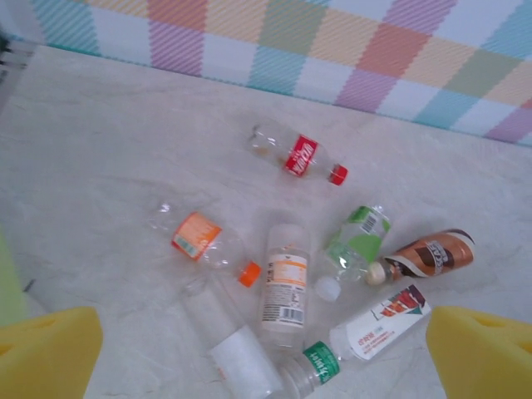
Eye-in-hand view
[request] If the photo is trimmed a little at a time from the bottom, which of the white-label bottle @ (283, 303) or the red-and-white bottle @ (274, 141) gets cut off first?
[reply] the white-label bottle
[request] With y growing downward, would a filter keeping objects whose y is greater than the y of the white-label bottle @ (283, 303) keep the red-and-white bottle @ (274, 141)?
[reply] no
